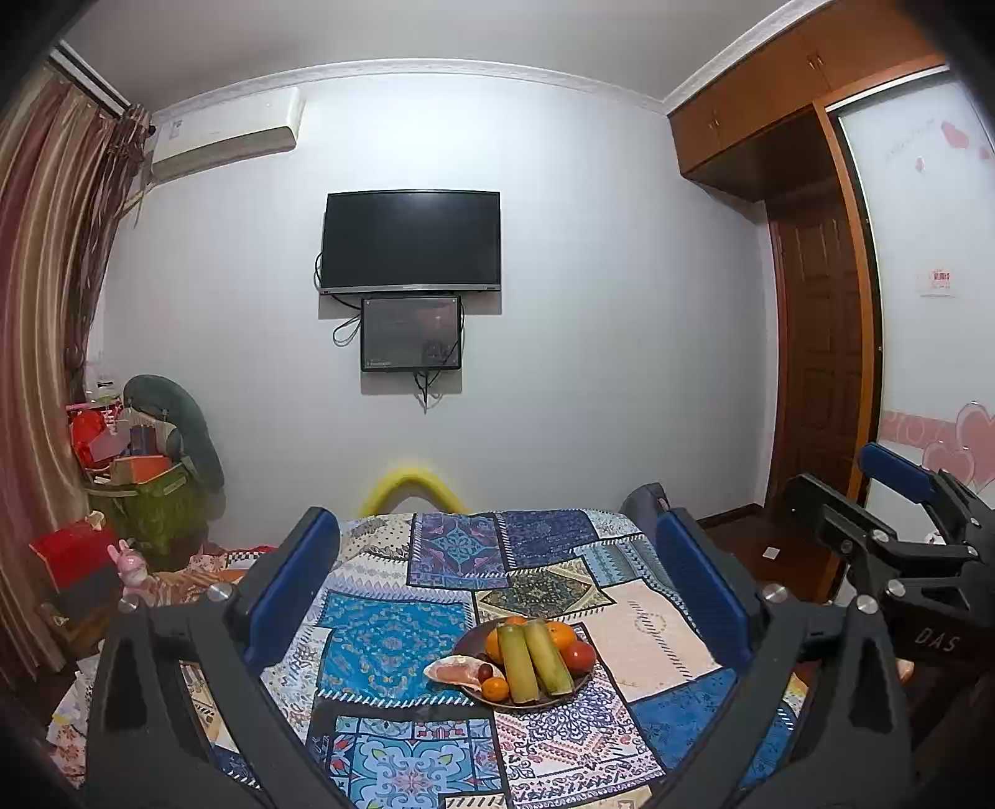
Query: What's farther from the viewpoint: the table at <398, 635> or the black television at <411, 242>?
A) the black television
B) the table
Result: A) the black television
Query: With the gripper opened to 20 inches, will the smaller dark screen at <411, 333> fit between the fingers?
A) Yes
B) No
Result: A) Yes
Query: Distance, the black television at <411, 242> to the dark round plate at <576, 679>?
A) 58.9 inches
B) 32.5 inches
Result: A) 58.9 inches
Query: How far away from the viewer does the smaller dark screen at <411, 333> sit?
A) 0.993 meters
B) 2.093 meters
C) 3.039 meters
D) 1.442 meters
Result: D) 1.442 meters
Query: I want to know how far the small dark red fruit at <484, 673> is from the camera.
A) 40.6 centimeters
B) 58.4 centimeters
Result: A) 40.6 centimeters
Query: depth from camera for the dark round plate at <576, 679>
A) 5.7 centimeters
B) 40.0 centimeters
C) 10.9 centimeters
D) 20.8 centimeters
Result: B) 40.0 centimeters
